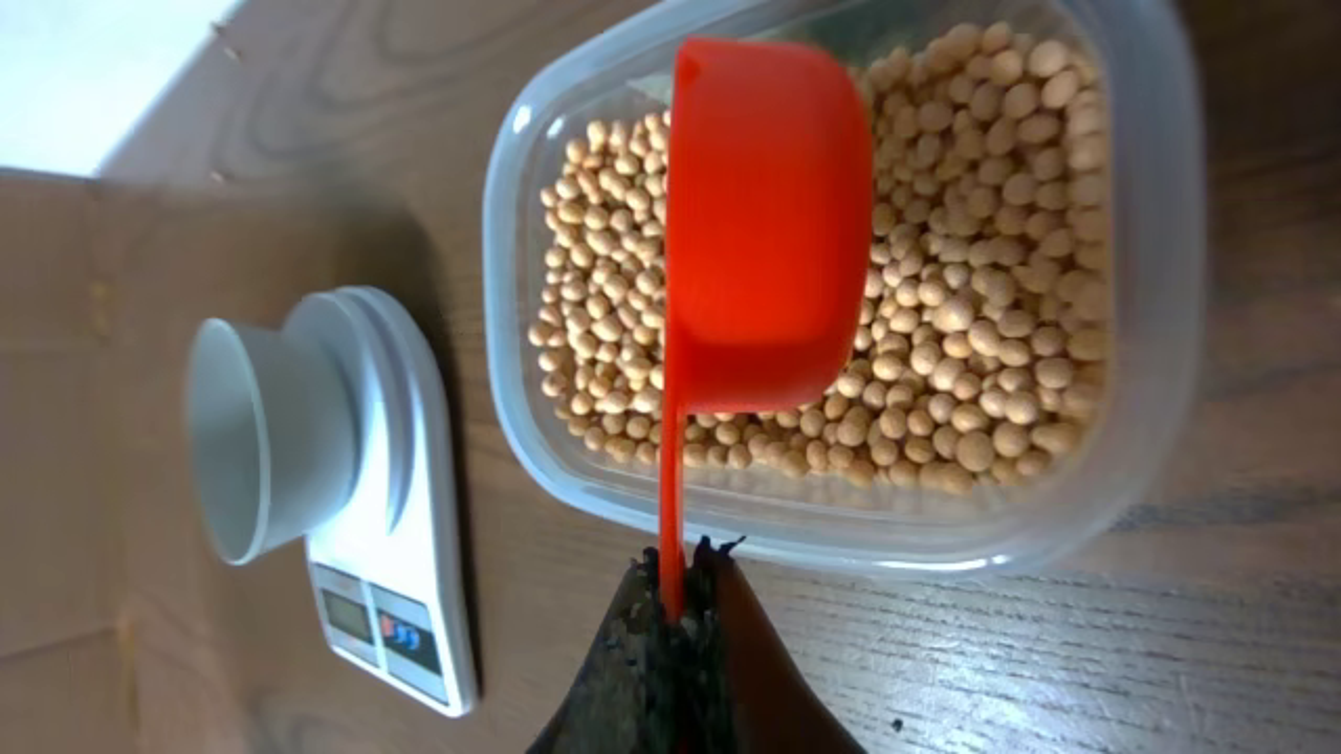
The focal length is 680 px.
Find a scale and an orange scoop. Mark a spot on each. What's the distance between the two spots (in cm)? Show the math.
Scale: at (384, 551), depth ≈ 35.5 cm
Orange scoop: at (770, 132), depth ≈ 9.9 cm
Offset across the image ≈ 20.7 cm
Depth offset = 35.5 − 9.9 = 25.6 cm
Straight-line distance = √(offset across the image² + depth offset²) = √(20.7² + 25.6²) = 32.9 cm
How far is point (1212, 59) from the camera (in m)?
0.144
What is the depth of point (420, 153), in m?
0.350
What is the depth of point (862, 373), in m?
0.150
